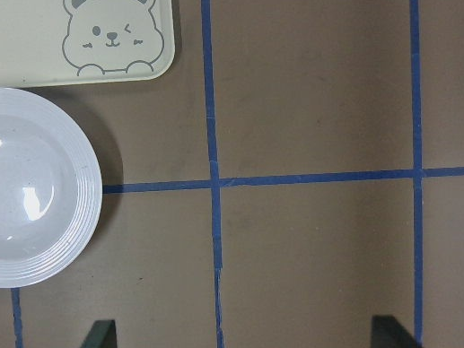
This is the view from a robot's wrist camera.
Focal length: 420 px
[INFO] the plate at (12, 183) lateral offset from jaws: Left 244 millimetres.
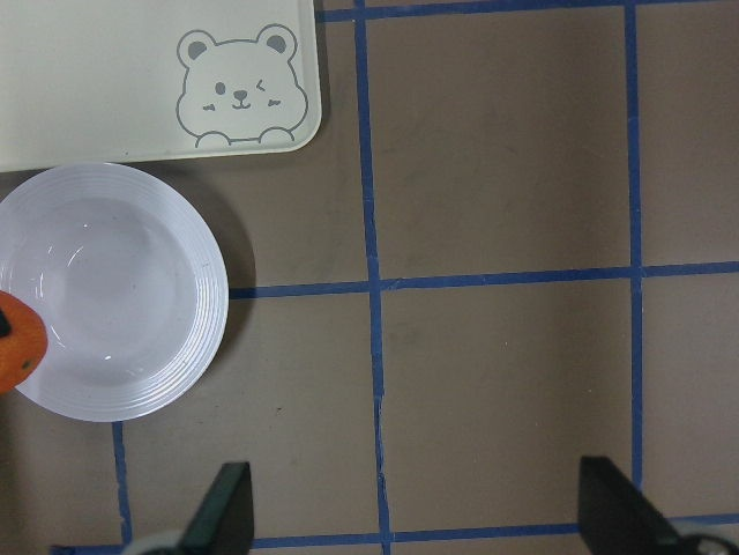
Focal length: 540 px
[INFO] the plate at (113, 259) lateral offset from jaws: Left 245 millimetres.
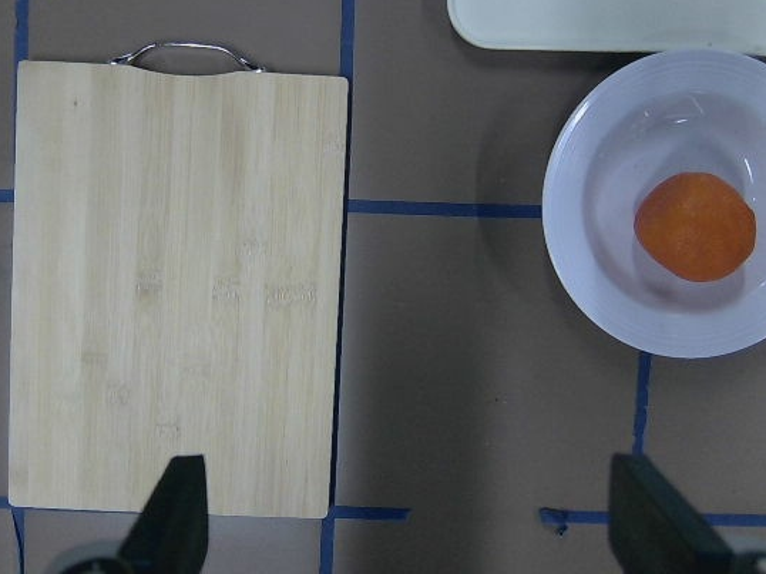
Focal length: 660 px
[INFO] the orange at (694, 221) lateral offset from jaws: Right 215 millimetres.
